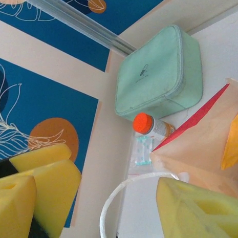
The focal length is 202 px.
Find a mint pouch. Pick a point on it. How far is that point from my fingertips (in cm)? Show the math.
Where the fingertips would meet: at (96, 187), depth ≈ 9.4 cm
Mint pouch: at (158, 71), depth ≈ 53.7 cm
Ahead = object depth - fingertip depth = 53.7 - 9.4 = 44.3 cm
Right of the fingertips ≈ 17.3 cm
Down from the fingertips ≈ -14.9 cm
Total distance = sqrt(ahead^2 + right^2 + down^2) = sqrt(44.3^2 + 17.3^2 + (-14.9)^2) = 49.8 cm
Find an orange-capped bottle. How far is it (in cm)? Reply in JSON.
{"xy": [152, 125], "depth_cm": 49.6}
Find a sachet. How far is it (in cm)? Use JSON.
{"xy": [141, 151], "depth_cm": 61.9}
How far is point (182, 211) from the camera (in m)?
0.07
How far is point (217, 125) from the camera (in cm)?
23.2
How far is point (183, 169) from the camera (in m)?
0.24
